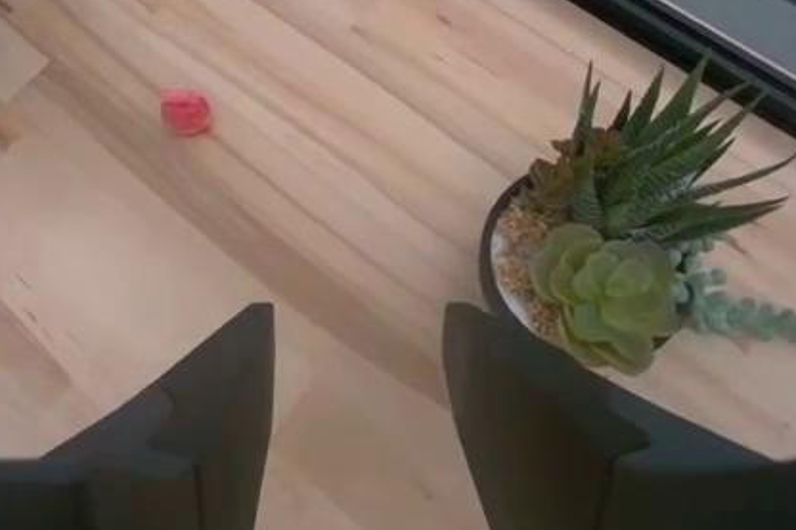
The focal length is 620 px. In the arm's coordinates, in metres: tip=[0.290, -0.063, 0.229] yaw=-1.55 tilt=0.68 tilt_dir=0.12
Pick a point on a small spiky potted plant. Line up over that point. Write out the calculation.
Small spiky potted plant: pixel (605, 228)
Where the gripper would land: (365, 387)
Offset right in the image ≈ 0.112 m
Offset up in the image ≈ 0.066 m
Image right, in the arm's axes = (cos(yaw), sin(yaw)) = (cos(-1.55), sin(-1.55)) = (0.021, -1.000)
Image up, in the arm's axes = (-sin(yaw), cos(yaw)) = (1.000, 0.021)
Move = offset right * image right + offset up * image up = 0.112 * (0.021, -1.000) + 0.066 * (1.000, 0.021) = (0.068, -0.111) m
Goal = tip + move = (0.290, -0.063) + (0.068, -0.111) = (0.358, -0.174) m
Distance to move = sqrt(0.068^2 + (-0.111)^2) = 0.130 m
Lined up to begin with (within 0.02 m)? 0.130 >= 0.02, so no
